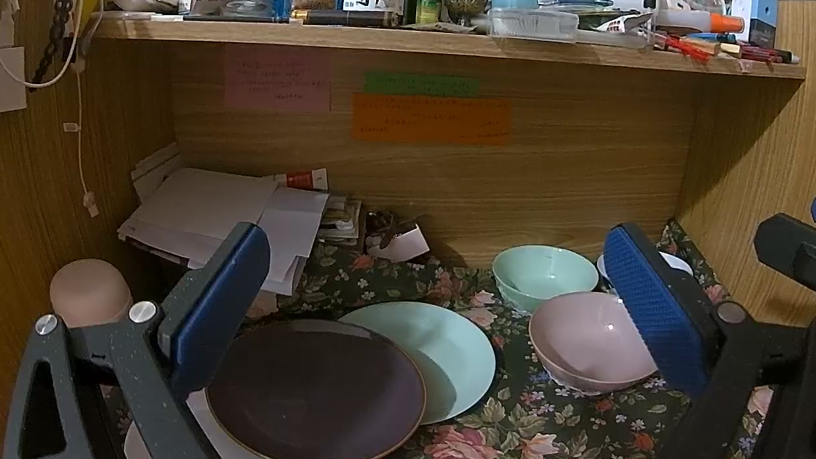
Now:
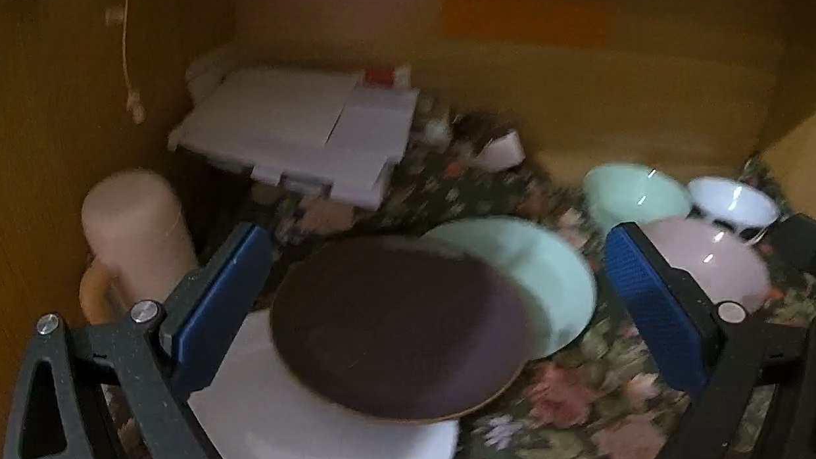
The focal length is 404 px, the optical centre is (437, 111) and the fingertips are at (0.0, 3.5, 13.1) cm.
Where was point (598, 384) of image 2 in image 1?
[498, 443]
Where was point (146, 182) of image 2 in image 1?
[100, 269]
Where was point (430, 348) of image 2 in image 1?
[342, 411]
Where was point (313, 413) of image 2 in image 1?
out of view
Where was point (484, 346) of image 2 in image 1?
[386, 410]
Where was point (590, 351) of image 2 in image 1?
[491, 415]
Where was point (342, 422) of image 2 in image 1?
out of view
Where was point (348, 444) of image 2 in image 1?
out of view
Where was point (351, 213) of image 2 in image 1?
[275, 300]
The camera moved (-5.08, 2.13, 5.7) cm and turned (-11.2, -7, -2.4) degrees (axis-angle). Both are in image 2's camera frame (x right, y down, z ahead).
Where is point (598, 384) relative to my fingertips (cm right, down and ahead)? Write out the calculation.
Same point in image 1: (498, 443)
Lens distortion: too large to triangulate
Estimated depth ≈ 24.7 cm
Right of the camera ≈ 12.8 cm
Down from the camera ≈ 21.7 cm
From the fingertips = (right, down, depth) - fingertips = (12.8, 21.7, 24.7) - (0.0, 3.5, 13.1) = (12.8, 18.2, 11.6) cm
If I closed now, would that point be between the fingertips? no
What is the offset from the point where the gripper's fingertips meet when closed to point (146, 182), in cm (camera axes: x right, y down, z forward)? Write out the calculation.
Same point in image 1: (100, 269)
Lens distortion: too large to triangulate
Estimated depth ≈ 23.2 cm
Right of the camera ≈ -21.0 cm
Down from the camera ≈ 5.2 cm
From the fingertips = (right, down, depth) - fingertips = (-21.0, 5.2, 23.2) - (0.0, 3.5, 13.1) = (-21.0, 1.7, 10.1) cm
If I closed now, would that point be between the fingertips? no
